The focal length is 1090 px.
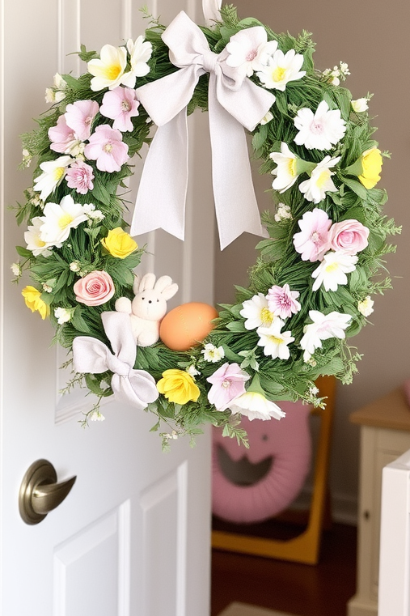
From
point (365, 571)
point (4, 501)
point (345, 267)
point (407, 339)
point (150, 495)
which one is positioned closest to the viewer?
point (345, 267)

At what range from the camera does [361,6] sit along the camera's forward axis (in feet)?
13.4

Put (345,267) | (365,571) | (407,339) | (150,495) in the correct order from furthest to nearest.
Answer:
(407,339)
(365,571)
(150,495)
(345,267)

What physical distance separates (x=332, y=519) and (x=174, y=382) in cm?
320

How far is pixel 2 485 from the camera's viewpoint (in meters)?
1.62

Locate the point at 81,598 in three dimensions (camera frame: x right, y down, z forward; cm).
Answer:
(-21, 49, 188)

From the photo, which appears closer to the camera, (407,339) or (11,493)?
(11,493)

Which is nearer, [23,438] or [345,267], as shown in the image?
[345,267]

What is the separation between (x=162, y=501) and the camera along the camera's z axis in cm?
215

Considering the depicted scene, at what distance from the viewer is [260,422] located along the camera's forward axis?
4052mm

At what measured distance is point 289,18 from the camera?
4217 mm

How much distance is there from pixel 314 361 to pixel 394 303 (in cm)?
294

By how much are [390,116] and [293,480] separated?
1.40 meters

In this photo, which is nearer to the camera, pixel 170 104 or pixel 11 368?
pixel 170 104

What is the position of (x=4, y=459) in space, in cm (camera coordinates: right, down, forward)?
(-30, 22, 162)

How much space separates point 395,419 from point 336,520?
42.5 inches

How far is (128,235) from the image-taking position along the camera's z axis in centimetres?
138

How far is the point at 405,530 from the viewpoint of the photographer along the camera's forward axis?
1.70m

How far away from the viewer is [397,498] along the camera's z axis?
1.70 m

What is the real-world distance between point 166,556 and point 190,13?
3.49 ft

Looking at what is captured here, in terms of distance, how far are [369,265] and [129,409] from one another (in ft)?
2.67

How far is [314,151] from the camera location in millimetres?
1251

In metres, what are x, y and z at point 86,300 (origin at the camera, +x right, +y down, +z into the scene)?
(-0.14, -0.01, 1.32)
